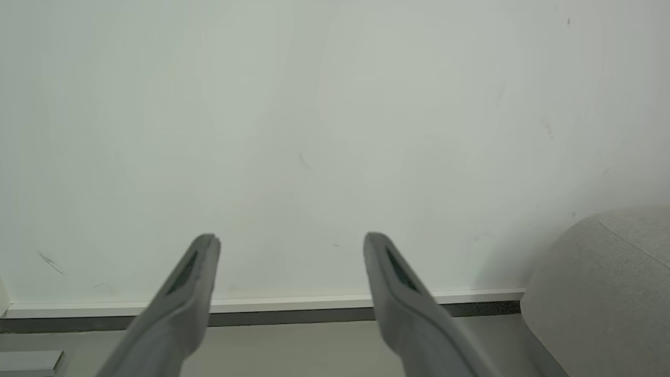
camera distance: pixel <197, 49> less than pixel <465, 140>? yes
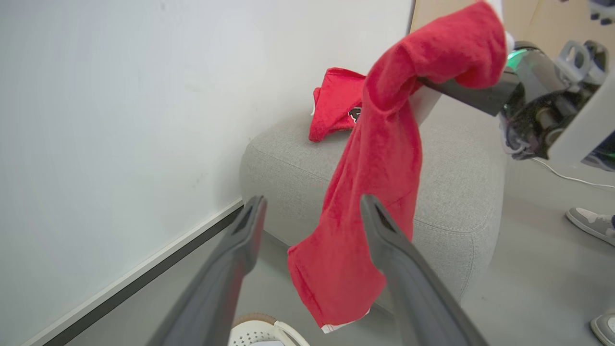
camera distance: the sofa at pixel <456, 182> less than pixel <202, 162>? yes
